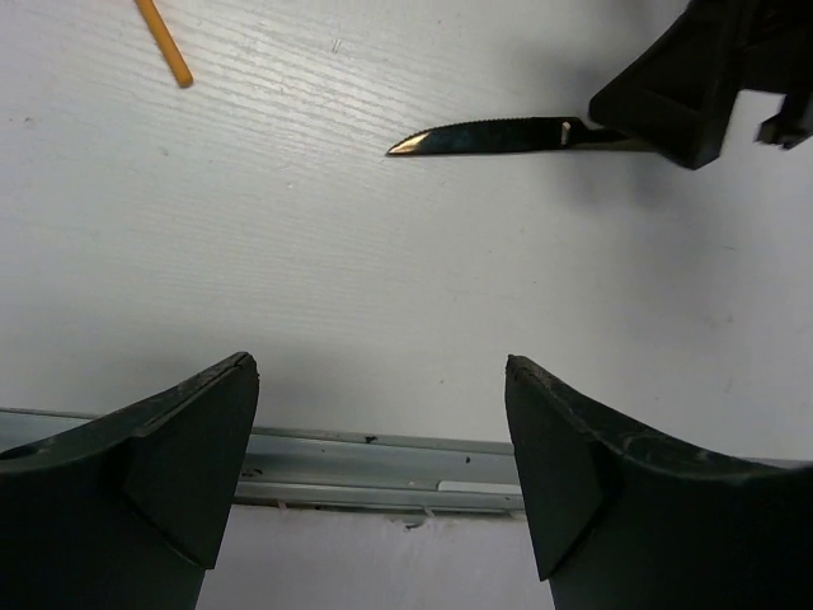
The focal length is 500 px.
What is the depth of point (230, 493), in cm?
12.7
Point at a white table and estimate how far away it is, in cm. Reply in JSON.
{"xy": [381, 254], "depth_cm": 27.5}
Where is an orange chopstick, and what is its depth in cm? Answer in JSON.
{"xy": [165, 45], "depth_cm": 22.2}
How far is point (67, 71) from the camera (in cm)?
21.7
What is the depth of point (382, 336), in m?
0.285
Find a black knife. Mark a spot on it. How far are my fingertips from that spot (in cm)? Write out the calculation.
Where the fingertips would meet: at (379, 366), depth ≈ 14.9 cm
Black knife: at (489, 136), depth ≈ 27.8 cm
Ahead = object depth - fingertip depth = 27.8 - 14.9 = 12.9 cm
Right of the fingertips ≈ 5.7 cm
Down from the fingertips ≈ -11.4 cm
Straight-line distance = √(ahead² + right² + down²) = √(12.9² + 5.7² + (-11.4)²) = 18.1 cm
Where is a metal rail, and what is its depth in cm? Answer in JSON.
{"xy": [381, 451], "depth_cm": 30.2}
